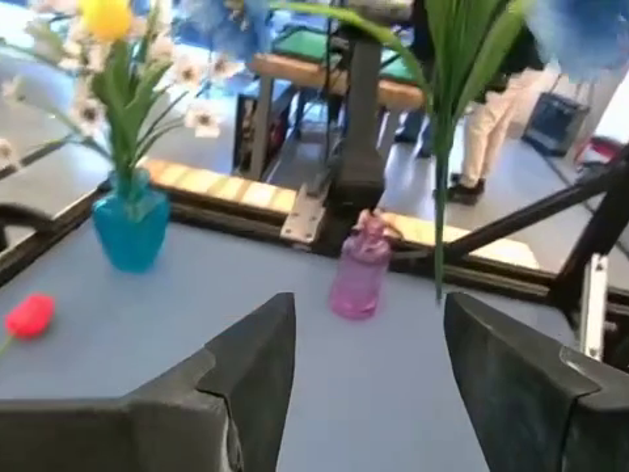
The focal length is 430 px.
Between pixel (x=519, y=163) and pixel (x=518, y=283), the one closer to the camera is pixel (x=518, y=283).
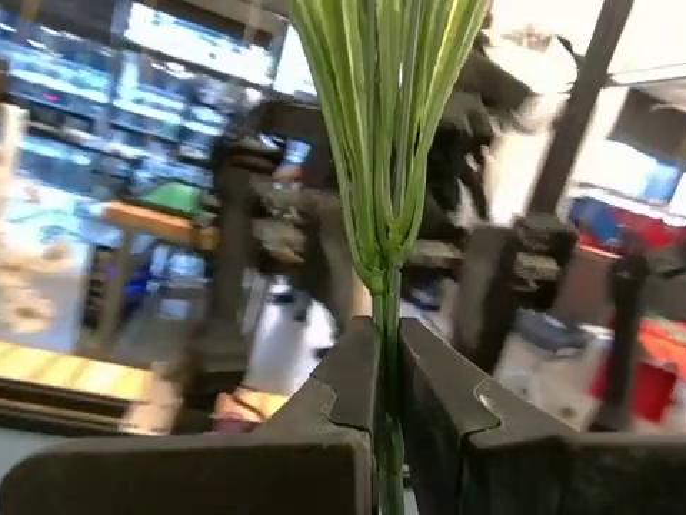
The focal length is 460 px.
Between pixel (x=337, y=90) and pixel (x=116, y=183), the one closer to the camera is pixel (x=337, y=90).
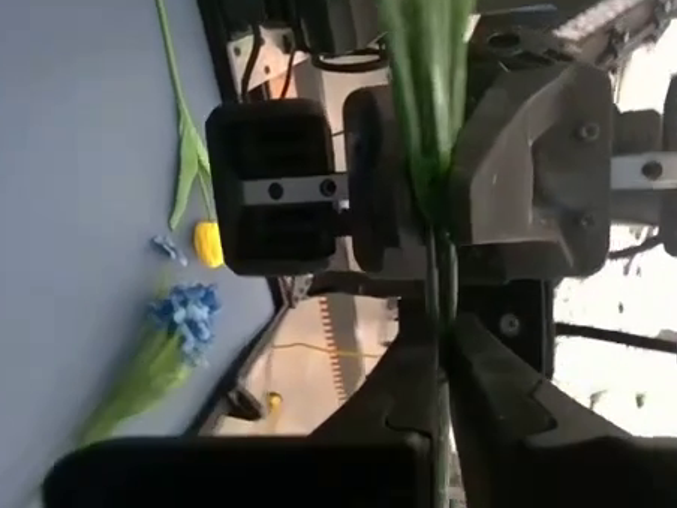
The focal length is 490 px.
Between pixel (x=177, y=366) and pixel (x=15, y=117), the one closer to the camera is pixel (x=15, y=117).
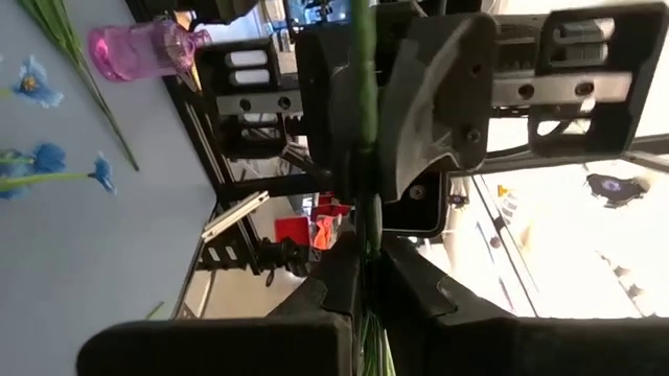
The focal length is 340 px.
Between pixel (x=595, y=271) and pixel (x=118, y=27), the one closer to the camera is pixel (x=118, y=27).
